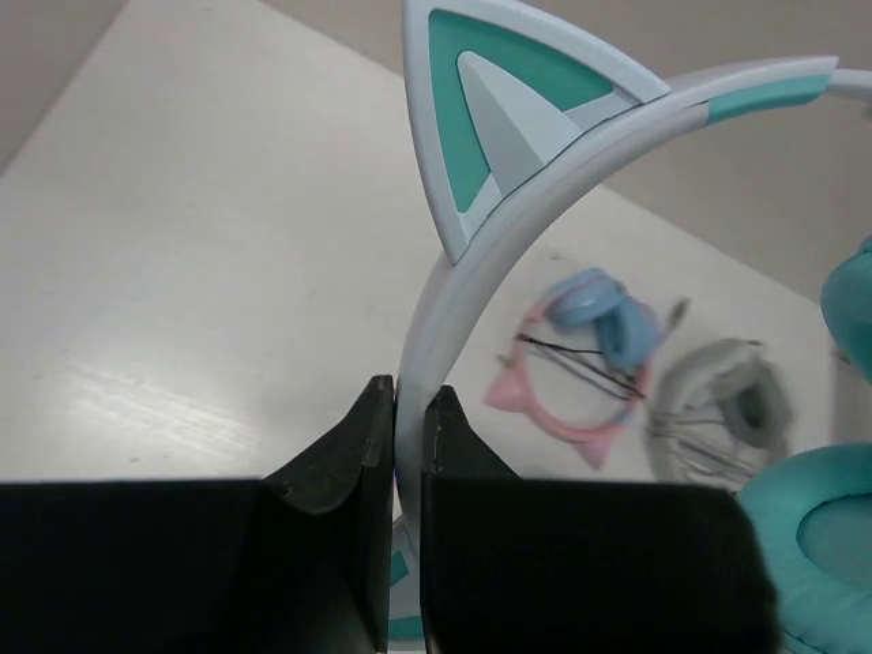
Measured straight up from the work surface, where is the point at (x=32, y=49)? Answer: 2.8 cm
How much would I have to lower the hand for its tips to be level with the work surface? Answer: 41.2 cm
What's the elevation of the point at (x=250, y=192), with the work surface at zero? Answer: 0.0 cm
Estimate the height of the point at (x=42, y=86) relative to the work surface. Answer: 1.9 cm
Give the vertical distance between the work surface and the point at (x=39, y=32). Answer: 2.7 cm
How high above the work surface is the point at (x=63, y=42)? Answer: 2.3 cm
